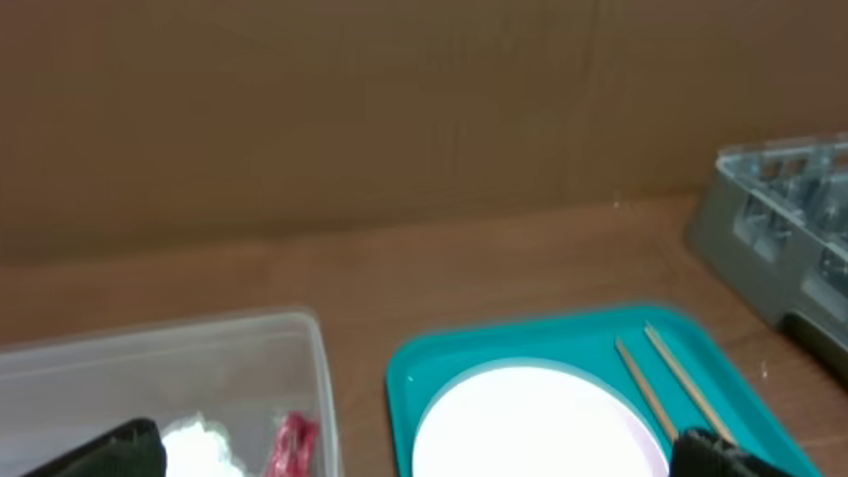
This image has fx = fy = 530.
Straight-line distance, gripper fingertips to the teal plastic tray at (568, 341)?
Answer: 440 mm
Determine if the end effector, advanced 100 mm along its pointing direction, would still be short of the large white round plate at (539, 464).
Answer: yes
How far left or right of the fingertips is the large white round plate?
Answer: 92 mm right
